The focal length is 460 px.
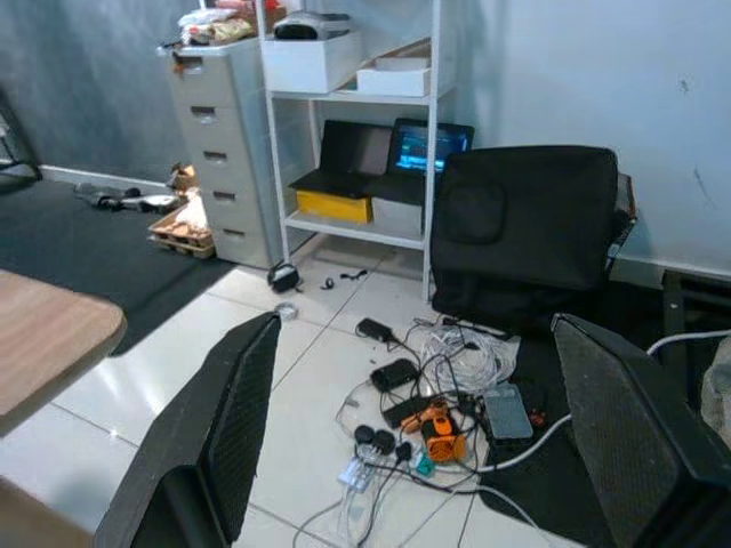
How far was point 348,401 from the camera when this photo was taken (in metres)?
1.16

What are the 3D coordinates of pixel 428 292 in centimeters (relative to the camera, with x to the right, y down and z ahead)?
(19.7, 7.4, 144.9)

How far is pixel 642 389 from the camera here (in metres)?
0.08

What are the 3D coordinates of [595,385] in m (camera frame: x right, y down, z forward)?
(0.044, 0.022, 0.089)

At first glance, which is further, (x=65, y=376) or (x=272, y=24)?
(x=272, y=24)

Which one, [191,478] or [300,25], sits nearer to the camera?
[191,478]

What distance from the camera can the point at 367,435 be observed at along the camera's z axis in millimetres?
1047

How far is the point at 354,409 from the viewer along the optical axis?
1.13 meters

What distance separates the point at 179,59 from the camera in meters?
1.40

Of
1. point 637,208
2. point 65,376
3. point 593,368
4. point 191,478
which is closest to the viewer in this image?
point 191,478

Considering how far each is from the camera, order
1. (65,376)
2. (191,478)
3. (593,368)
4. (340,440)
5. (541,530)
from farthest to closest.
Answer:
1. (340,440)
2. (541,530)
3. (65,376)
4. (593,368)
5. (191,478)

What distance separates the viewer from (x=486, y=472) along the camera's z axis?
97.8 centimetres

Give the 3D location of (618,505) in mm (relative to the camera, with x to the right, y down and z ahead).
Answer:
(43, 40, 78)

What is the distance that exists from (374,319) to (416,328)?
137 millimetres

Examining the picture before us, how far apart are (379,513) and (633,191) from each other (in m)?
1.12

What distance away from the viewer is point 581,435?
0.314 feet

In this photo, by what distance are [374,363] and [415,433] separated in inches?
9.91

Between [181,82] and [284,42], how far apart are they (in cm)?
38.3

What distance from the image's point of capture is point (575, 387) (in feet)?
0.32

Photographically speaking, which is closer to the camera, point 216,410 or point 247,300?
point 216,410

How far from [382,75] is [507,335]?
2.579 ft

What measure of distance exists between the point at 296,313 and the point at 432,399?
553 millimetres

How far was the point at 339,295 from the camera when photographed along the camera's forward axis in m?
1.53
